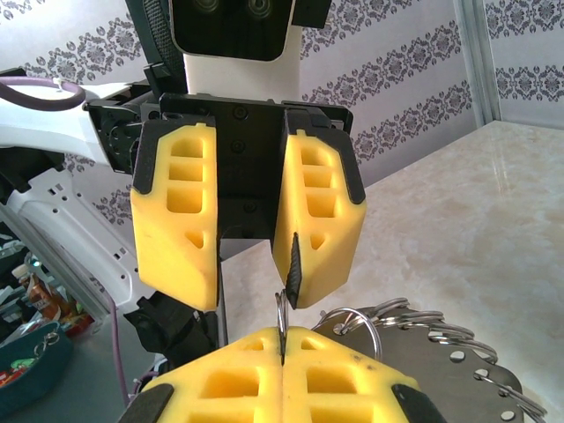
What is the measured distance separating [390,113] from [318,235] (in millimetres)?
760

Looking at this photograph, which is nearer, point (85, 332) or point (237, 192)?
point (237, 192)

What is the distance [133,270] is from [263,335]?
1.327 ft

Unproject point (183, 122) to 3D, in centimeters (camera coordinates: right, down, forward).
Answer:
(-3.7, -3.5, 13.0)

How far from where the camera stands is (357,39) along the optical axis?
71.5 centimetres

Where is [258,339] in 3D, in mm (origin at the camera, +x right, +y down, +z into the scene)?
(-6, 30, 83)

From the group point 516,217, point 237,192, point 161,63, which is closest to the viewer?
point 237,192

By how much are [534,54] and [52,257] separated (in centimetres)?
104.3

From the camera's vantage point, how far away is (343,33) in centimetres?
70.5

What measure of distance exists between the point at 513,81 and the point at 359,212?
825 millimetres

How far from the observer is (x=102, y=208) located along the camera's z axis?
28.66 inches

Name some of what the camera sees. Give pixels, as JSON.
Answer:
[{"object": "coils", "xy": [414, 322]}]

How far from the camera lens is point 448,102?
808 mm

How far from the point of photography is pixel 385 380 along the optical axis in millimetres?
64

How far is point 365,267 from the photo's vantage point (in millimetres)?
553

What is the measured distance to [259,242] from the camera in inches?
30.61

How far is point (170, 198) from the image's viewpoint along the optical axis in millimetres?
108

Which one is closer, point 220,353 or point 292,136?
point 220,353
